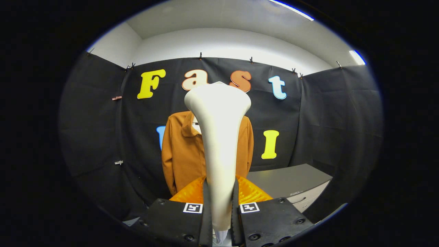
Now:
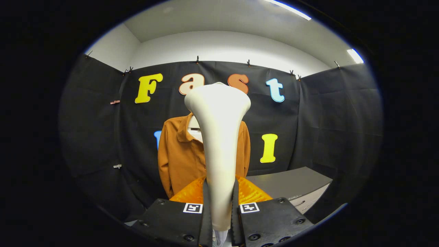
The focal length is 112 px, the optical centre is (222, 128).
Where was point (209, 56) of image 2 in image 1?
[211, 52]
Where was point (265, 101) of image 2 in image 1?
[268, 98]
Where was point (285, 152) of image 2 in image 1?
[286, 148]
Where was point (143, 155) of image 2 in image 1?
[146, 151]
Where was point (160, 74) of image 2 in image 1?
[163, 70]
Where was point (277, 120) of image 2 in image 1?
[279, 117]
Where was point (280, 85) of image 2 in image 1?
[282, 83]
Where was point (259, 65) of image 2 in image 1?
[262, 62]
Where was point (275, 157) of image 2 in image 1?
[276, 154]
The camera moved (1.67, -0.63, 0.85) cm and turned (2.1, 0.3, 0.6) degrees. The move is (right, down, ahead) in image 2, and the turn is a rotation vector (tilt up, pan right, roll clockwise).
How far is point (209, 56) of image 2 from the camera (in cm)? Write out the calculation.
In image 1: (211, 52)
Lens distortion: too large to triangulate
Depth by eye ~ 88.5 cm
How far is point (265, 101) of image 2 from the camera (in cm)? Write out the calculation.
In image 1: (268, 98)
Lens distortion: too large to triangulate
Depth by eye ~ 92.8 cm
